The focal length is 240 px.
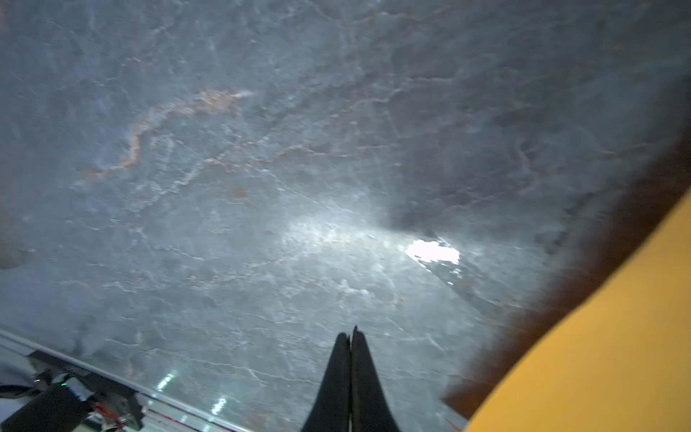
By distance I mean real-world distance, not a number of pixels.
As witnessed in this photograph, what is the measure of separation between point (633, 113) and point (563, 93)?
0.02 metres

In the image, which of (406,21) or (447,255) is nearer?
(406,21)

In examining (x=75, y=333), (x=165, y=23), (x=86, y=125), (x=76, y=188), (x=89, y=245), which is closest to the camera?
(x=165, y=23)

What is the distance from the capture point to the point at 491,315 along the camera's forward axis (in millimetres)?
130

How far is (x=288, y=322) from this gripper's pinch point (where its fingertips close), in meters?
0.10

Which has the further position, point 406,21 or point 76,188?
point 76,188

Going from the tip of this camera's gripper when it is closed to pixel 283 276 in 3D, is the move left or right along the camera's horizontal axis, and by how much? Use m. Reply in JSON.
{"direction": "left", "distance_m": 0.043}

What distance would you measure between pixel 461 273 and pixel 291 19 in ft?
0.46

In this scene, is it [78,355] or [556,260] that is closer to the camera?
[556,260]

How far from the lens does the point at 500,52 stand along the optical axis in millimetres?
92

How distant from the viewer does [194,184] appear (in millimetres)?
157

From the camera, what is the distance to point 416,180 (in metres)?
0.12

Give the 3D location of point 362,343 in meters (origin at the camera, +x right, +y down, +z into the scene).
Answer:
(0.004, 0.044, 0.084)

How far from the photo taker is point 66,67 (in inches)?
6.06

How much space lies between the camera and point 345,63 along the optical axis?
0.11 metres

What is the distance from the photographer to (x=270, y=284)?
0.553ft

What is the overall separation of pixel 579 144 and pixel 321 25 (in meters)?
0.12

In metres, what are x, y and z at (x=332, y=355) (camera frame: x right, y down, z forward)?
(-0.006, 0.045, 0.079)

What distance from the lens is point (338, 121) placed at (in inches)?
4.62

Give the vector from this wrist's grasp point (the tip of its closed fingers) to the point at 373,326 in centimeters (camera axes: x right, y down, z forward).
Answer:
(1.6, 2.1, 6.1)

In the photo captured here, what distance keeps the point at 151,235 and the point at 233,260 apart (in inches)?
2.92

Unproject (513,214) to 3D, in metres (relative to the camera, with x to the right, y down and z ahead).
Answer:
(0.074, 0.003, 0.110)

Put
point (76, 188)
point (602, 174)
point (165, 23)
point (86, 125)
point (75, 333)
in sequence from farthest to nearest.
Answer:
point (75, 333)
point (76, 188)
point (86, 125)
point (165, 23)
point (602, 174)

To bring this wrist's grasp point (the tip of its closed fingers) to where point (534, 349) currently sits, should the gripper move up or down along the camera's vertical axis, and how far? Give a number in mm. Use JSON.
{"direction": "down", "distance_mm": 20}

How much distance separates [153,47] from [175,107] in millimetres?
29

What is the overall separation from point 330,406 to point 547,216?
0.11 meters

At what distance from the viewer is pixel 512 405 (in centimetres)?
13.3
